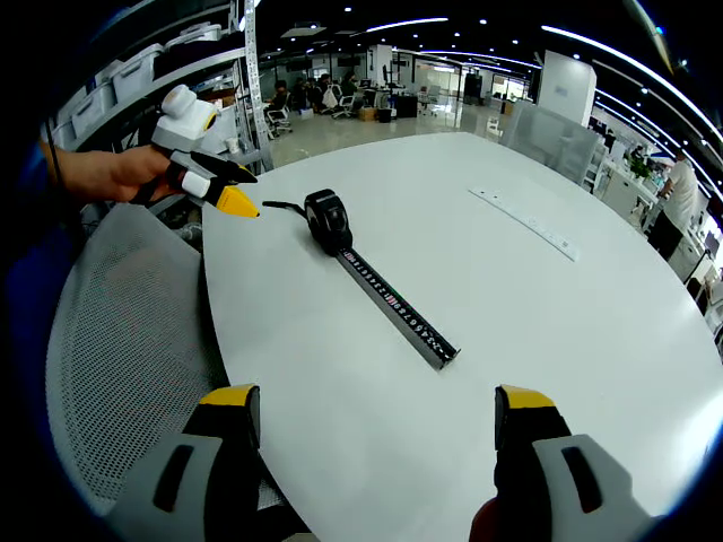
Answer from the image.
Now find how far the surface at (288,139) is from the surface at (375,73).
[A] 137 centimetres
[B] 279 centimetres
B
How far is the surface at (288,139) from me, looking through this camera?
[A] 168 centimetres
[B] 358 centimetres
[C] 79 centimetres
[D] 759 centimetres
B
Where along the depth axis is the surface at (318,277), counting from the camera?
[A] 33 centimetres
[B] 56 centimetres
A
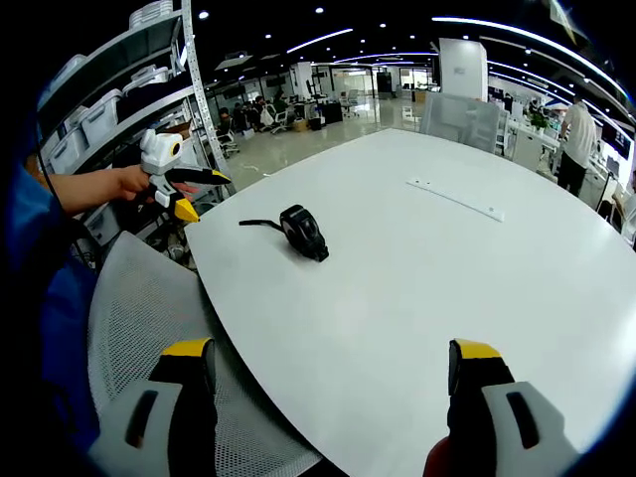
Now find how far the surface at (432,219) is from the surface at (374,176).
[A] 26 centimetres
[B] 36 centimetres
A
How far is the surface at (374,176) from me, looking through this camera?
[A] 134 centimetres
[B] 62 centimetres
B
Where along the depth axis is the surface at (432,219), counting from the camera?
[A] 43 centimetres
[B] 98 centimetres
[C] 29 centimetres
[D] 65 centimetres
A
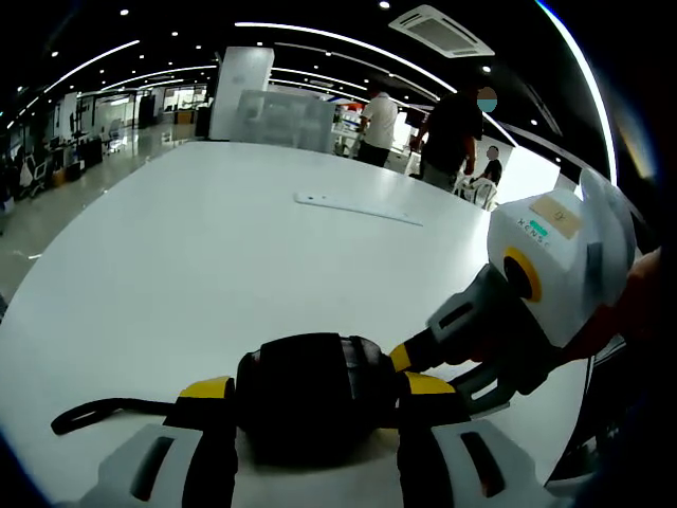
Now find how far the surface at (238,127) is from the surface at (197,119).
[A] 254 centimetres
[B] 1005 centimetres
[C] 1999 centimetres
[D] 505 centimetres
D
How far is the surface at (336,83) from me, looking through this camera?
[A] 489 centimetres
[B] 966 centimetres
A
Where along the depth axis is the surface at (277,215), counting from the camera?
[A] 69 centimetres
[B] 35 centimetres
B
